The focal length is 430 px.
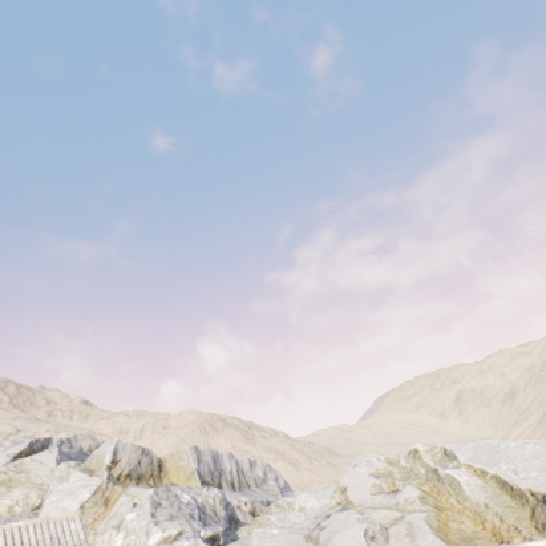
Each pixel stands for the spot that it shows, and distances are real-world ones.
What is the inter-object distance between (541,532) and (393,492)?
25.8 feet

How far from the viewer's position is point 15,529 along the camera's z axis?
11.7m

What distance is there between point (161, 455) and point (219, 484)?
48575 millimetres

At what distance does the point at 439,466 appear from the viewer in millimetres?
20917

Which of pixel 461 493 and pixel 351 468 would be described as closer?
pixel 461 493

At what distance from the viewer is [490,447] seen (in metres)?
19.6

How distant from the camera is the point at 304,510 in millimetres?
25084

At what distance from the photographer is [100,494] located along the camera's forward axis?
31.0 meters

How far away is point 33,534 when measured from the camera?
11703mm

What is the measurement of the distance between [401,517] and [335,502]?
7404 millimetres

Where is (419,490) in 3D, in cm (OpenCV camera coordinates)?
(682, 1028, 2000)

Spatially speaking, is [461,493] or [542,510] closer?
[542,510]

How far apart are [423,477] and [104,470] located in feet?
78.1

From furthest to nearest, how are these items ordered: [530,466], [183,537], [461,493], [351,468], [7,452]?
1. [7,452]
2. [351,468]
3. [183,537]
4. [461,493]
5. [530,466]

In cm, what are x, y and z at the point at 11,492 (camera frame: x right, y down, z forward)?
(-2198, 1842, 3456)

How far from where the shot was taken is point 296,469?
70599 millimetres

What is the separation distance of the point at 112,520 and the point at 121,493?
214 cm

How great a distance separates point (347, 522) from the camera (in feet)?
57.8

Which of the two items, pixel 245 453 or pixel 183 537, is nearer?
pixel 183 537

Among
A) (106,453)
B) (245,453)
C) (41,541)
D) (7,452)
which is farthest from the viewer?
(245,453)

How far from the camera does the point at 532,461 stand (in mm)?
16895

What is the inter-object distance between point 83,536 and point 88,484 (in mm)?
22608

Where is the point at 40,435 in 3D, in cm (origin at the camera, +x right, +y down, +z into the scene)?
(-4043, 2823, 7190)
